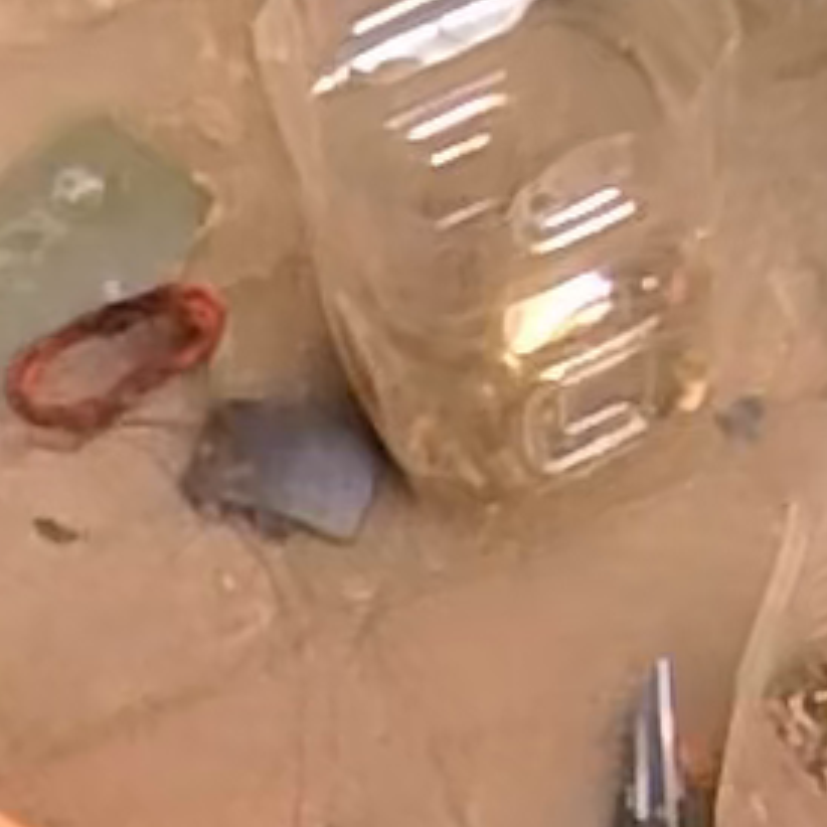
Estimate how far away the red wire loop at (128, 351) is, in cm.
66.7
